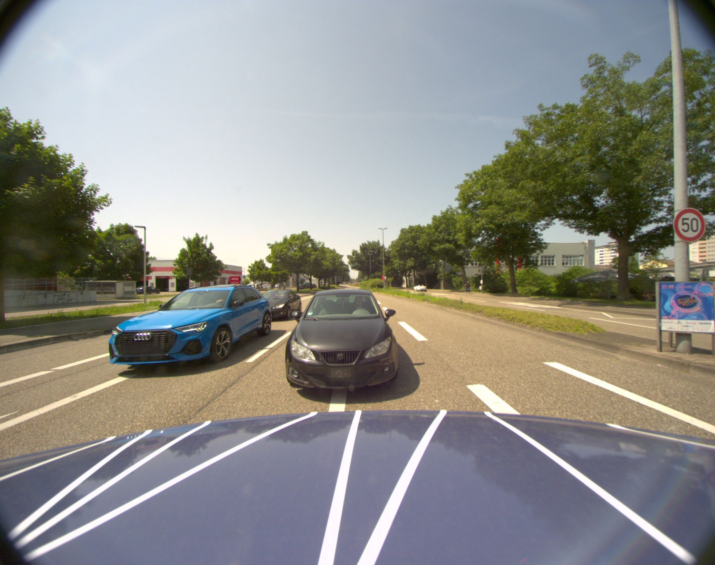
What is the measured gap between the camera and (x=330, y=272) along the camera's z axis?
6718 cm

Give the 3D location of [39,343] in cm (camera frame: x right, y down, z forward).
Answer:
(-947, 173, 744)

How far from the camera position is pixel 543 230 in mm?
27221

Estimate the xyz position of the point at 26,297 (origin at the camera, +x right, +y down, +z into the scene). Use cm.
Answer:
(-2243, 82, 1694)

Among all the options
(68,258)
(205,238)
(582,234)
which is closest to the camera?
(68,258)

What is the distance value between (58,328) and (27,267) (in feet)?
8.25

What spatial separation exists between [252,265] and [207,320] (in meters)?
56.3

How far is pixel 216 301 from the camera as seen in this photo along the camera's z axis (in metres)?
7.34

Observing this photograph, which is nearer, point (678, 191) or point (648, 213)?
point (678, 191)

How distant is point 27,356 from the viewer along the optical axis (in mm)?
6811

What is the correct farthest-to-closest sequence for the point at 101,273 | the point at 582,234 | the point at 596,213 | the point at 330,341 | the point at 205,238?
the point at 205,238
the point at 101,273
the point at 582,234
the point at 596,213
the point at 330,341

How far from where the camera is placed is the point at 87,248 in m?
11.5

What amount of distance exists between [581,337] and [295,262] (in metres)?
42.3

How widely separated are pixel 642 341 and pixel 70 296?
32701 millimetres

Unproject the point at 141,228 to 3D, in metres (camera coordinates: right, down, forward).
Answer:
(-15.18, -3.98, 17.55)

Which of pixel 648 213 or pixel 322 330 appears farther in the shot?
pixel 648 213

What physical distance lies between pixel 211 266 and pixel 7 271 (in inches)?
1097

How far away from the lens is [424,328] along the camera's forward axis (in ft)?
29.5

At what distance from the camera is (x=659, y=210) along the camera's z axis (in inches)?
554

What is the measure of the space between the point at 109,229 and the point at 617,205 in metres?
46.2

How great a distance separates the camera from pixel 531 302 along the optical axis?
1988 centimetres

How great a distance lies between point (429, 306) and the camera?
53.5ft

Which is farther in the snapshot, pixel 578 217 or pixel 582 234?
pixel 582 234
